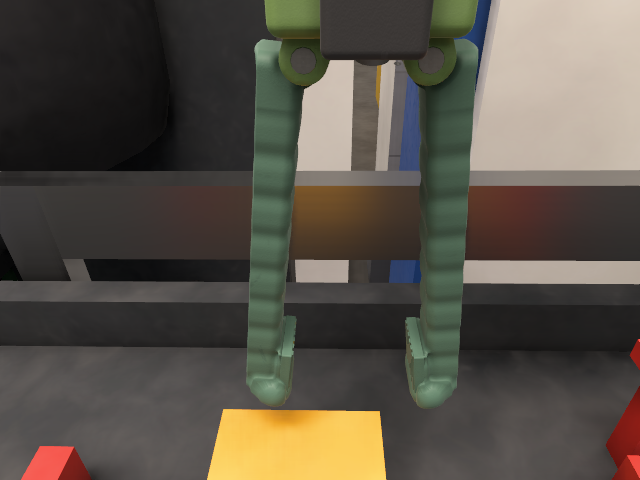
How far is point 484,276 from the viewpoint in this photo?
43.04 inches

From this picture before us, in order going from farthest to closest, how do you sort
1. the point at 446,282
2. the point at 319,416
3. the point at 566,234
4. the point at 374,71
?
the point at 374,71, the point at 566,234, the point at 319,416, the point at 446,282

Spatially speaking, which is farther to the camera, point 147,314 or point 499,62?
point 499,62

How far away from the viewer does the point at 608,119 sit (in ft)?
2.87

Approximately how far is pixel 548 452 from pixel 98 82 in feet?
2.05

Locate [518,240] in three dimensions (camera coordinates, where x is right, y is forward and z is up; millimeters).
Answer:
(184, 425, 0)

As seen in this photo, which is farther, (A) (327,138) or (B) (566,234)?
(A) (327,138)

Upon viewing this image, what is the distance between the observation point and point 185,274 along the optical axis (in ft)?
3.19

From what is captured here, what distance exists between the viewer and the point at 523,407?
1.300ft

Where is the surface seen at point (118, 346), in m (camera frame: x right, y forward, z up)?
(-0.202, 0.461, -0.107)

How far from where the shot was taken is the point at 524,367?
1.418 feet

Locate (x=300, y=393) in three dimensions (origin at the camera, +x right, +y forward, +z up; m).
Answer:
(-0.018, 0.411, -0.138)

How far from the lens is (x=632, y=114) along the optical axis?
2.848 ft

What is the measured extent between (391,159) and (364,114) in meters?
2.31

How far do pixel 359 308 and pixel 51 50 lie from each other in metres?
0.45

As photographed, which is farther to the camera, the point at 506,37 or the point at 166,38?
the point at 506,37

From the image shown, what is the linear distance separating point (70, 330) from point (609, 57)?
93.6 centimetres

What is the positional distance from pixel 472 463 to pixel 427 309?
19.2 cm

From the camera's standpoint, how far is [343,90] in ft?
2.23

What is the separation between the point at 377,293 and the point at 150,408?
22.6 cm

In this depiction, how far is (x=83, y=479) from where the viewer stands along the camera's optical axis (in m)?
0.33

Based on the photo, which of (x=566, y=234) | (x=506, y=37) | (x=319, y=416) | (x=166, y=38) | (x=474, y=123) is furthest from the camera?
(x=474, y=123)

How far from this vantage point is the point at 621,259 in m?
0.43
